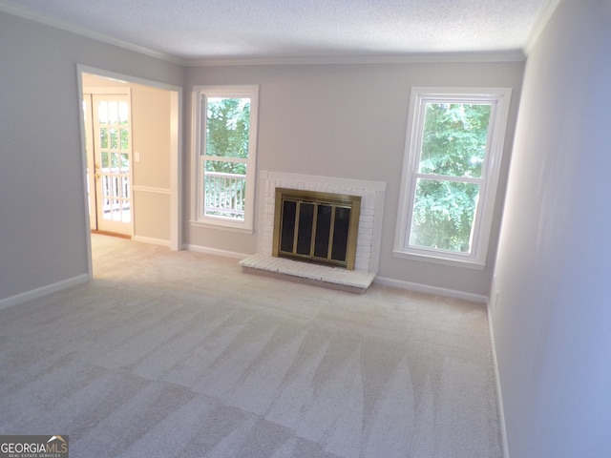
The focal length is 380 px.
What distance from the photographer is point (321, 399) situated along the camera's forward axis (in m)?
2.25

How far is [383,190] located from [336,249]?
0.84m

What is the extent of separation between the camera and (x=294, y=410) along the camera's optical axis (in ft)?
7.01

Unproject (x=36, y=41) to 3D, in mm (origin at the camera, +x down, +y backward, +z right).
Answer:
(-1548, -3150, -2218)

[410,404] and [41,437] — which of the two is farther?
[410,404]

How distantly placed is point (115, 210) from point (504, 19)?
535cm

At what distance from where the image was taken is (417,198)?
4.07m

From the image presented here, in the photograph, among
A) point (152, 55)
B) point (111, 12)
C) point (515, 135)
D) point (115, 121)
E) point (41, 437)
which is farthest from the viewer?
point (115, 121)

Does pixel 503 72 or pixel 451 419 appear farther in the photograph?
pixel 503 72

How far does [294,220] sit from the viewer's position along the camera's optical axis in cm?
447

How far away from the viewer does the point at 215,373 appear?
2.43 meters

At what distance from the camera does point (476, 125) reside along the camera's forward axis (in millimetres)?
3766

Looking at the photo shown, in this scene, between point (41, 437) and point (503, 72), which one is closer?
point (41, 437)

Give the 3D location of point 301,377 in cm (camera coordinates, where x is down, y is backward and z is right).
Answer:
(95, -246, -3)

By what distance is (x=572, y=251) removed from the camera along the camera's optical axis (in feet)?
4.33

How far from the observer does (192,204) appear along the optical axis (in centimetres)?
508

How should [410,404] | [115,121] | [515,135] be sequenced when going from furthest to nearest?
1. [115,121]
2. [515,135]
3. [410,404]

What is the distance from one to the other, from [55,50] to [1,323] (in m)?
2.31

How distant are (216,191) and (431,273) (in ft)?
9.38

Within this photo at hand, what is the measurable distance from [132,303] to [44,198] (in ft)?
3.99

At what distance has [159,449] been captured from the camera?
70.9 inches

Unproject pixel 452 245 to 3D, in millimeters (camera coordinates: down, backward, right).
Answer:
(177, -4039, 1551)

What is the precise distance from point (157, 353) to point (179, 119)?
3170 mm
